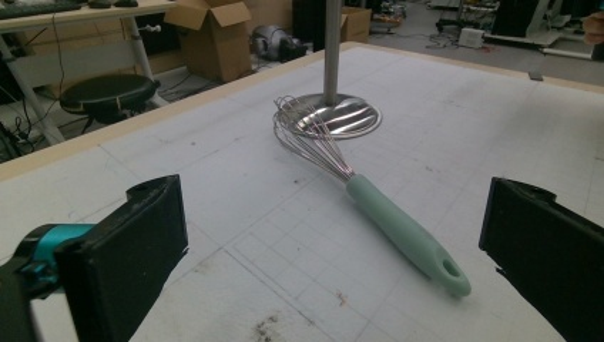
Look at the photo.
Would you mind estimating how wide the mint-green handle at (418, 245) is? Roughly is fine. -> Approximately 1 in.
